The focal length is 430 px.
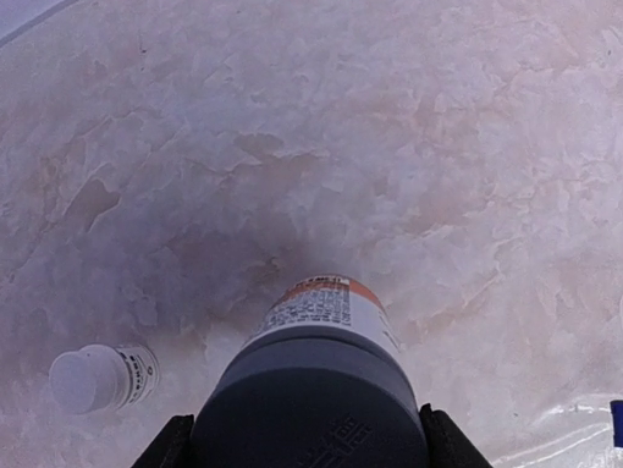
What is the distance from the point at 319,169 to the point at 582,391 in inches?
7.59

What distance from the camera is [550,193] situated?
21.9 cm

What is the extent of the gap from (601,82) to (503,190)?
0.116 m

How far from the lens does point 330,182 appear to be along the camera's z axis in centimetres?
23.2

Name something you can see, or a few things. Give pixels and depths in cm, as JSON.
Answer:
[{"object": "tiny white bottle", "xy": [99, 378], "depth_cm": 16.4}]

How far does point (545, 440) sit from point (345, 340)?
17.4 cm

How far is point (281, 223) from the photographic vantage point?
23.0cm

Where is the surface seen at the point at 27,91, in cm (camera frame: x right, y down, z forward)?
(-22.1, -11.0, 27.3)

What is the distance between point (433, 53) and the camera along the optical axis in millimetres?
245

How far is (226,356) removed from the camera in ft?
0.711

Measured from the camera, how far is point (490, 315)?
209mm

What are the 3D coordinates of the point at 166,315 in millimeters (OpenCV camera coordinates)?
(-79, 45, 225)

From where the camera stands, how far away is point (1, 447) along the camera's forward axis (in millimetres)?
214

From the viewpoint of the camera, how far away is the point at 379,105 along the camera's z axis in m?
0.240

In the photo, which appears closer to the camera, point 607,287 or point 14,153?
point 607,287

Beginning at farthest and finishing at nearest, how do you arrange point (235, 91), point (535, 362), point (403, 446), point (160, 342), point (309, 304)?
point (235, 91) > point (160, 342) > point (535, 362) > point (309, 304) > point (403, 446)

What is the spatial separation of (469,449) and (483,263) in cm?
15.5

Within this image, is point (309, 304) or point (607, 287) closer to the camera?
point (309, 304)
